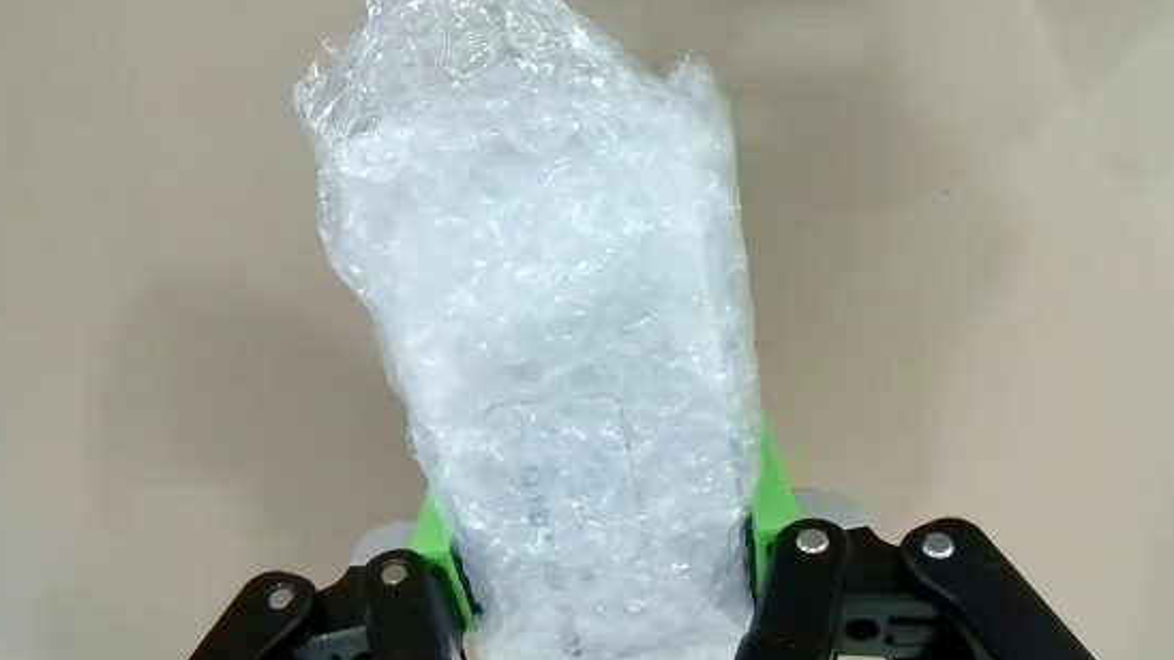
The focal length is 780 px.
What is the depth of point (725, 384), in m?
0.109
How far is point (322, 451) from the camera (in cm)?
20.2
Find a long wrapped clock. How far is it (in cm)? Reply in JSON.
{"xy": [547, 350], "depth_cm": 10.5}
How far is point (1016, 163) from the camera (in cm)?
18.0
